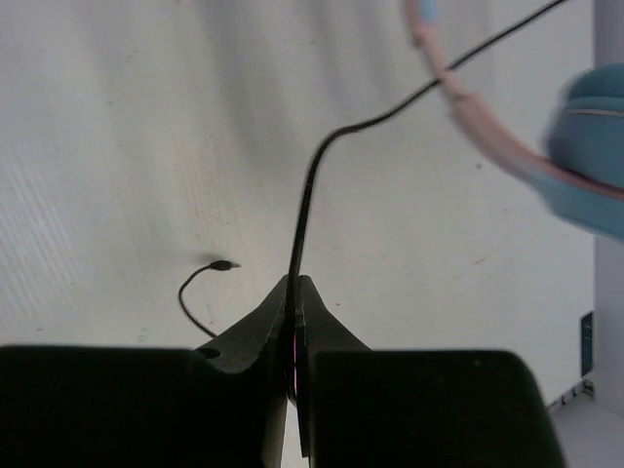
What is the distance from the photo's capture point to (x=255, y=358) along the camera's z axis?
0.069 metres

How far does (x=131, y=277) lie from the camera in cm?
29.1

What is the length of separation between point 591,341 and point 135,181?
0.681 meters

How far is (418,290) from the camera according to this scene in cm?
41.8

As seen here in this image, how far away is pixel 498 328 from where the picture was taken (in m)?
0.488

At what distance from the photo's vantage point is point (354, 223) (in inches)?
14.52

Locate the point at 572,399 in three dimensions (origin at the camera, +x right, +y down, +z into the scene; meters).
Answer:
(0.444, 0.272, 0.643)

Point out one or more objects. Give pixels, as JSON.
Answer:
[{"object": "thin black cord", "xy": [306, 194]}]

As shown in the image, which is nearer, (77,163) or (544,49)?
(77,163)

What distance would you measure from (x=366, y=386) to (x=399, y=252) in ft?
1.232

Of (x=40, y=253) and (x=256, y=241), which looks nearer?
(x=40, y=253)

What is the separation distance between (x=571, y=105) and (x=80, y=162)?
0.939 ft

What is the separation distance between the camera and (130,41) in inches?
10.44

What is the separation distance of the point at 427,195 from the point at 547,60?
0.760 ft

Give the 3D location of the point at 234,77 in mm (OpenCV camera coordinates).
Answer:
(-61, -128, 299)

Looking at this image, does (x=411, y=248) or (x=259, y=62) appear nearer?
(x=259, y=62)

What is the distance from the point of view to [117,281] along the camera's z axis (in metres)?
0.287

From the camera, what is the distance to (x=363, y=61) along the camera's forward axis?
345 mm
